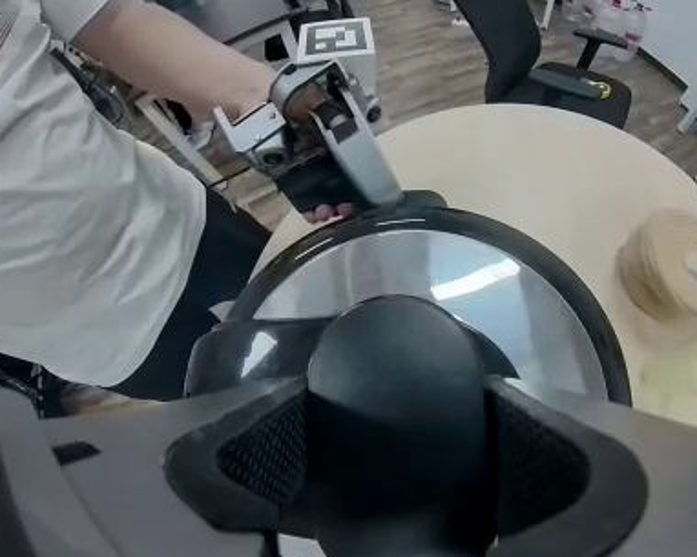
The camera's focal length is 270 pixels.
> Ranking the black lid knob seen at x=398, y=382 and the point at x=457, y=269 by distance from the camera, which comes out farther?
point at x=457, y=269
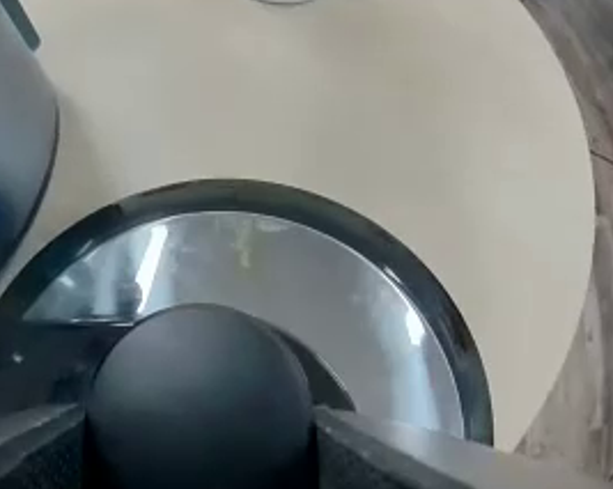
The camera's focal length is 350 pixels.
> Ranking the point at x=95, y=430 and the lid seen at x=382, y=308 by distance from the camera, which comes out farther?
lid seen at x=382, y=308
